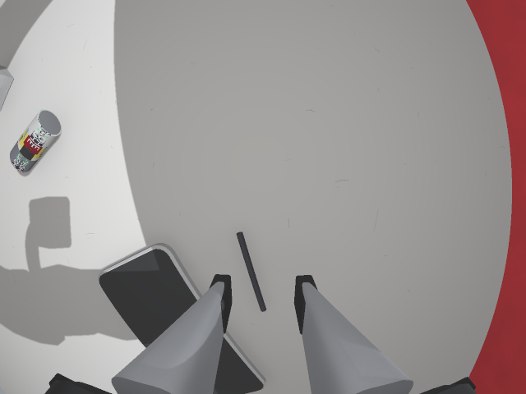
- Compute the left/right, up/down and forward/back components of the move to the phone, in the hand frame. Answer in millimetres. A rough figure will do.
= 70 left, 26 down and 22 forward
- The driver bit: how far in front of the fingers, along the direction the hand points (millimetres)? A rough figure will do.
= 29
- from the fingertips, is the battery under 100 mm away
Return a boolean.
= false
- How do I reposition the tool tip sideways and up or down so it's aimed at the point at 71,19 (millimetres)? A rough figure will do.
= 172 left and 206 up
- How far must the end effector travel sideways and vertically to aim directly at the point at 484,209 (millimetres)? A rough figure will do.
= 200 right and 32 up
